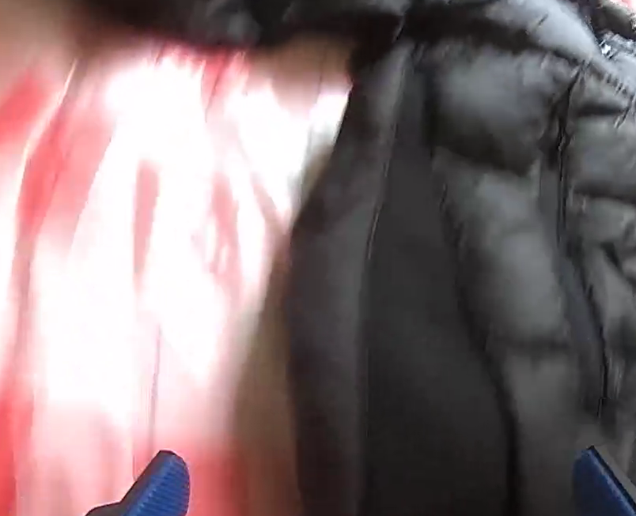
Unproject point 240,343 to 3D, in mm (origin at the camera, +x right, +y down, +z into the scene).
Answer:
(-27, 29, 165)

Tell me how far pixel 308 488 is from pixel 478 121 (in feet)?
0.609

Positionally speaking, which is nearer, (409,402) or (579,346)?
(409,402)

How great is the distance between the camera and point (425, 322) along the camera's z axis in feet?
0.552

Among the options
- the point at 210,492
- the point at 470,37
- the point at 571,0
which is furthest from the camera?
the point at 571,0

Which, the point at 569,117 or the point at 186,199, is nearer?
the point at 186,199

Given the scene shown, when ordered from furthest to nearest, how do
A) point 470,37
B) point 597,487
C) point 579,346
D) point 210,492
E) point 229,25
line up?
point 470,37, point 229,25, point 579,346, point 210,492, point 597,487

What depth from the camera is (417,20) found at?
277 millimetres

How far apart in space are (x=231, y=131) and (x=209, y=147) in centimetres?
1.7

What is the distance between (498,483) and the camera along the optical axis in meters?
0.142

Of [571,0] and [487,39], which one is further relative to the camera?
[571,0]

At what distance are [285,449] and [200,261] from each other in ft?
0.237

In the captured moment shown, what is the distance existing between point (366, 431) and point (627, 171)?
24.3 centimetres

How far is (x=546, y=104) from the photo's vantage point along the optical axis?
26.5 centimetres

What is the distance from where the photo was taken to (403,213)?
0.196 m

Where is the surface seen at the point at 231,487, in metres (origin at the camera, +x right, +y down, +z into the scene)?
(-0.029, 0.072, 0.141)

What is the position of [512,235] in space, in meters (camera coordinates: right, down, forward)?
(0.085, -0.012, 0.201)

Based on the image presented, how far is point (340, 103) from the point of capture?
25.7 centimetres

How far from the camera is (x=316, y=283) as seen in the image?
175 mm

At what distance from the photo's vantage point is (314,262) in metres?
0.182

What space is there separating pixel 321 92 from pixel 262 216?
97 millimetres

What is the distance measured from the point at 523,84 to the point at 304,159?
0.146 meters

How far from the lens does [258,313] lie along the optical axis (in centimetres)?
17.3
